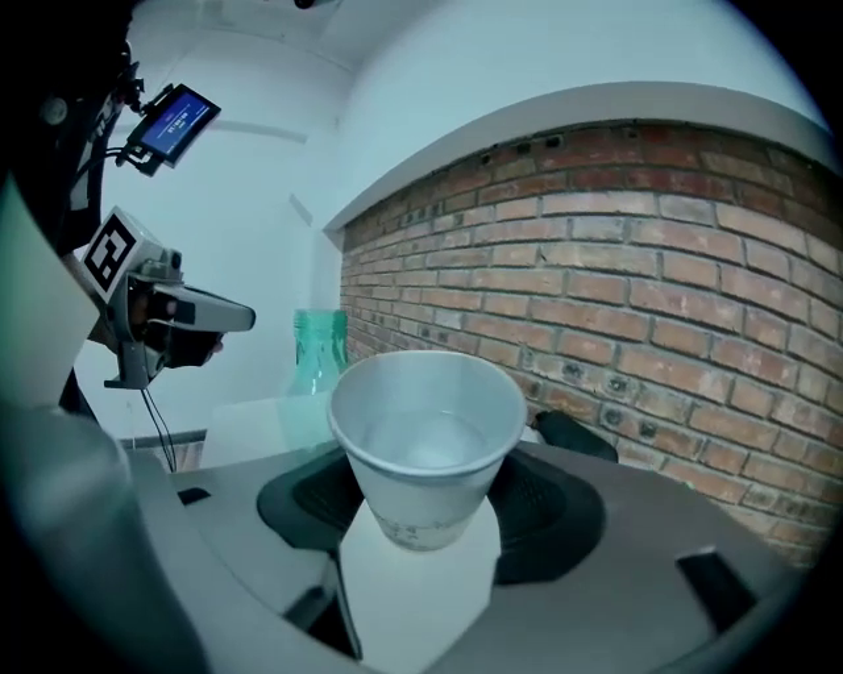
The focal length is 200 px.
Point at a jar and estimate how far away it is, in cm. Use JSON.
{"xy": [316, 349], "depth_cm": 20.4}
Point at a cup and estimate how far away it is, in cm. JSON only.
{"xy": [426, 442], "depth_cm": 10.2}
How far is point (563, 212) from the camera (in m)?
0.33
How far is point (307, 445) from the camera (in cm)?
20.3
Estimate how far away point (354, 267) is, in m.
1.07
